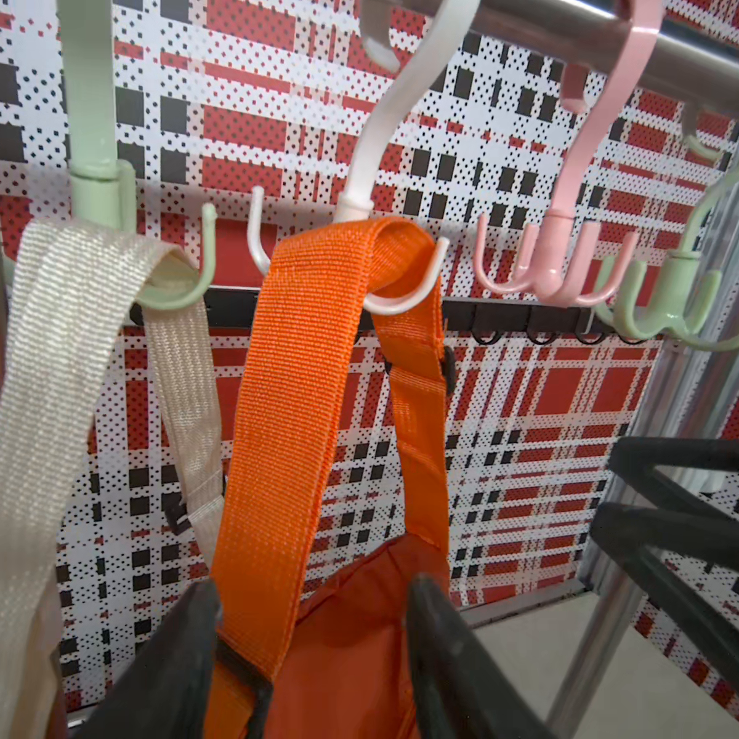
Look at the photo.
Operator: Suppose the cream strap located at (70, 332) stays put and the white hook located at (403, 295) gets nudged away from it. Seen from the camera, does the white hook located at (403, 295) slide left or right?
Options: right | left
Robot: right
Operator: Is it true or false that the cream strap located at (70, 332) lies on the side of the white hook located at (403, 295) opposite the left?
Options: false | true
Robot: false
